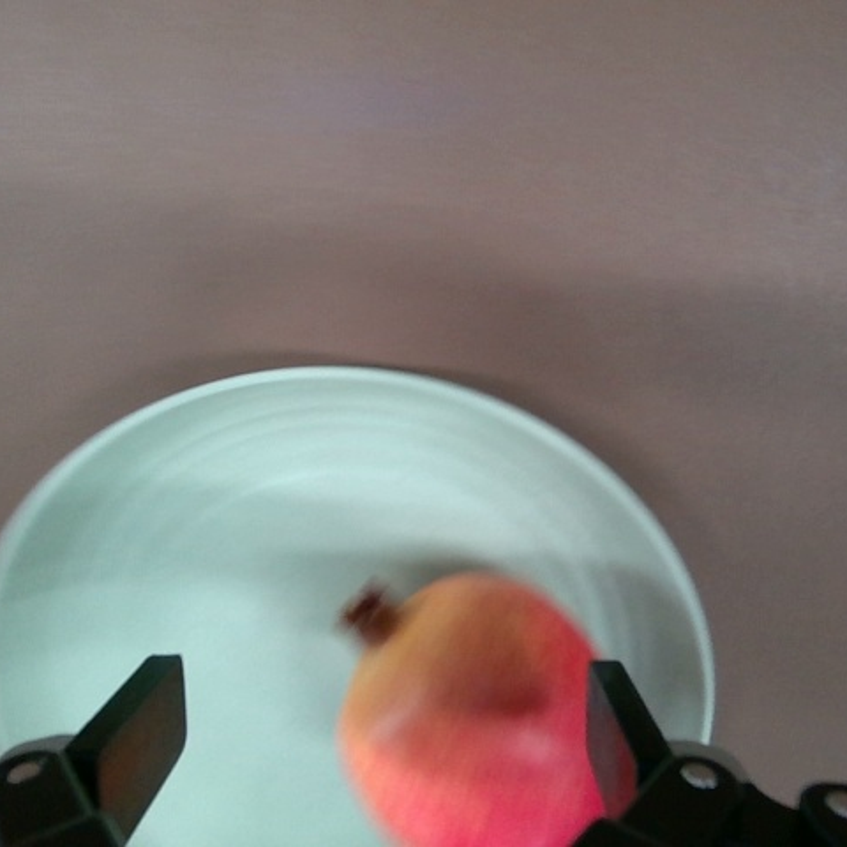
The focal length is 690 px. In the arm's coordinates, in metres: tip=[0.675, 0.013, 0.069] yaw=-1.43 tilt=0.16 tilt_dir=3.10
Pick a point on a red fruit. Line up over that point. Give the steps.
Red fruit: at (477, 724)
Going straight down, the gripper lands at: (397, 628)
Offset right in the image ≈ 0.021 m
Offset up in the image ≈ -0.014 m
Image right, in the arm's axes = (cos(yaw), sin(yaw)) = (cos(-1.43), sin(-1.43)) = (0.140, -0.990)
Image up, in the arm's axes = (-sin(yaw), cos(yaw)) = (0.990, 0.140)
Move = offset right × image right + offset up × image up = 0.021 × (0.140, -0.990) + (-0.014) × (0.990, 0.140) = (-0.011, -0.023) m
Target = tip + move = (0.675, 0.013) + (-0.011, -0.023) = (0.664, -0.010) m
Distance to move = √((-0.011)² + (-0.023)²) = 0.025 m
Lined up to begin with (within 0.02 m)? 0.025 ≥ 0.02, so no
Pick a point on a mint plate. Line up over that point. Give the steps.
Mint plate: at (186, 512)
Going straight down, the gripper lands at: (397, 628)
Offset right in the image ≈ -0.068 m
Offset up in the image ≈ 0.019 m
Image right, in the arm's axes = (cos(yaw), sin(yaw)) = (cos(-1.43), sin(-1.43)) = (0.140, -0.990)
Image up, in the arm's axes = (-sin(yaw), cos(yaw)) = (0.990, 0.140)
Move = offset right × image right + offset up × image up = -0.068 × (0.140, -0.990) + 0.019 × (0.990, 0.140) = (0.009, 0.070) m
Target = tip + move = (0.675, 0.013) + (0.009, 0.070) = (0.684, 0.083) m
Distance to move = √(0.009² + 0.070²) = 0.071 m
Lined up to begin with (within 0.02 m)? 0.071 ≥ 0.02, so no
